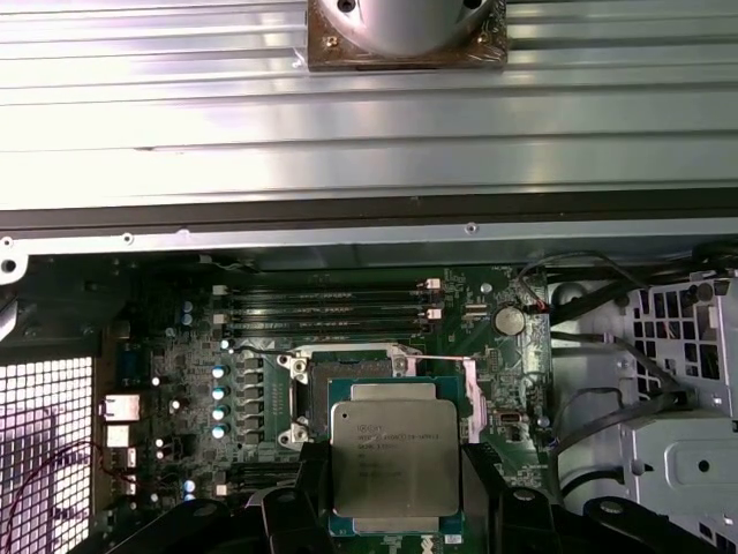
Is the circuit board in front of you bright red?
No, it's green.
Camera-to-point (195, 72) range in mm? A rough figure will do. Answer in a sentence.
The picture puts point (195, 72) at a depth of 366 mm.
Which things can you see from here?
I can see a processor, a green motherboard, memory slots, a round coin battery, black cables, a metal mesh panel and black gripper fingers.
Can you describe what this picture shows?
Black gripper fingers hold a processor over the socket area of a green motherboard inside an open computer case.
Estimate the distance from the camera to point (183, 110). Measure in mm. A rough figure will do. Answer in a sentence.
Relative to the camera, point (183, 110) sits at a depth of 363 mm.
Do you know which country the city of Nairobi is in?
Kenya
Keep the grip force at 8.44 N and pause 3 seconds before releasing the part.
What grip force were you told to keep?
8.44 N
